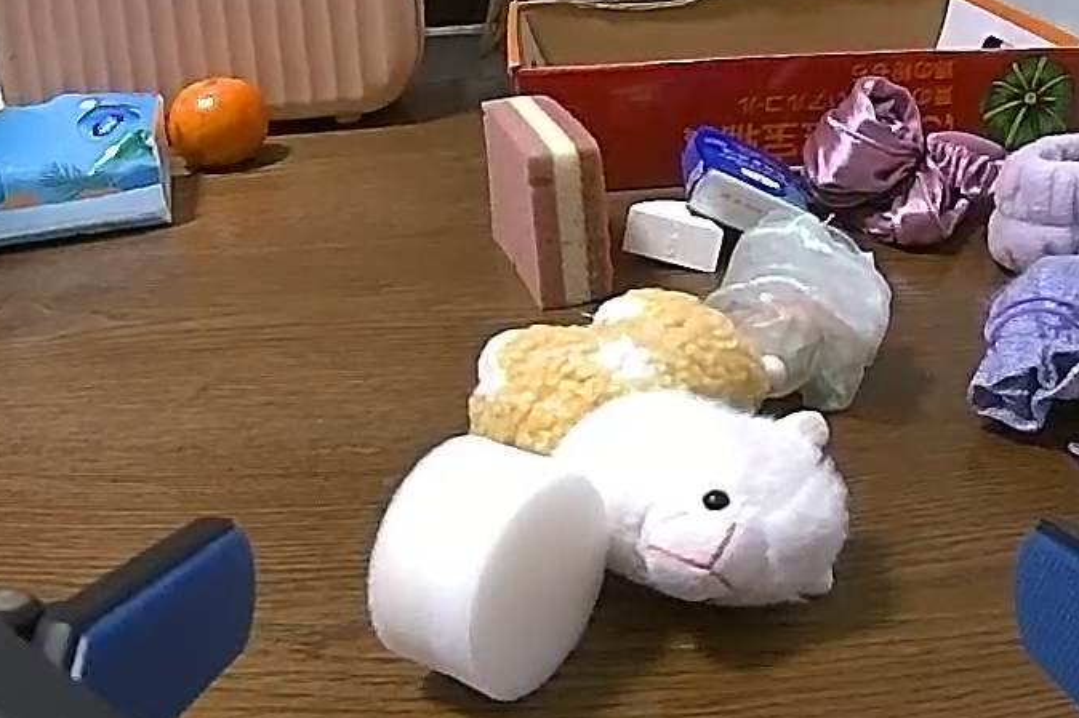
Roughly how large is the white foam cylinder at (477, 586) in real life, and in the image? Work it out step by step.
True span ≈ 5.7 cm
Opposite edges: (439, 673), (537, 454)
Span in the image = √((537 - 439)² + (673 - 454)²) = 240 px
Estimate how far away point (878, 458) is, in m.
0.384
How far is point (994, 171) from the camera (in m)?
0.574
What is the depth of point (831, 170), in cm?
56.7
